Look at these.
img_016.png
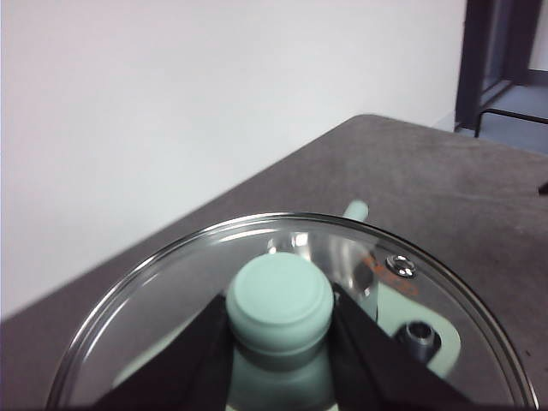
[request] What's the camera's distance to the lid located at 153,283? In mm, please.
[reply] ~173 millimeters
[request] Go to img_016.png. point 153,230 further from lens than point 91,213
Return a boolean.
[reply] true
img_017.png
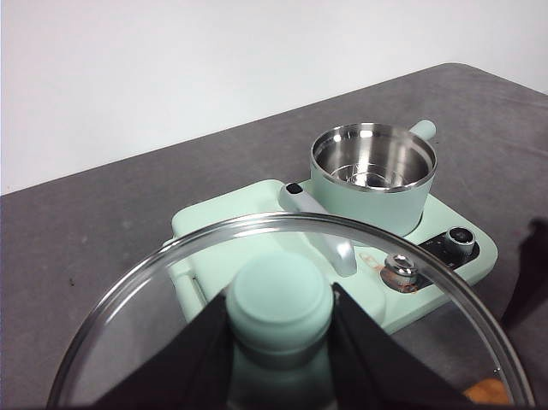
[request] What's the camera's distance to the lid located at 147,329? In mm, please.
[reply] ~161 millimeters
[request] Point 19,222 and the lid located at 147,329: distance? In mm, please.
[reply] ~591 millimeters
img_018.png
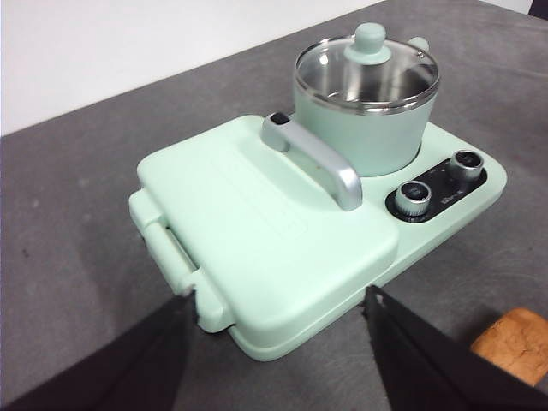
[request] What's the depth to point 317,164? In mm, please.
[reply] ~389 millimeters
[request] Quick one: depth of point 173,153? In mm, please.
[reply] ~429 millimeters
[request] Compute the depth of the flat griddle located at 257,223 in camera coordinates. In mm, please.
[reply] ~352 millimeters
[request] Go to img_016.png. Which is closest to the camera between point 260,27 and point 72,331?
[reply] point 72,331
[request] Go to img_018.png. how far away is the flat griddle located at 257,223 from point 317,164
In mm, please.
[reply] ~89 millimeters
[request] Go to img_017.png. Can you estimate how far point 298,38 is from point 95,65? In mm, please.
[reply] ~401 millimeters
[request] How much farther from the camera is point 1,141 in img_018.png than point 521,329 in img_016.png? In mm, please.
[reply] 88 millimeters
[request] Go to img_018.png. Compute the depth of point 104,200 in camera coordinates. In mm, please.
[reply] ~507 millimeters
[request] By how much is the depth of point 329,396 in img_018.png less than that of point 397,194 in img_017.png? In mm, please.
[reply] 107 millimeters
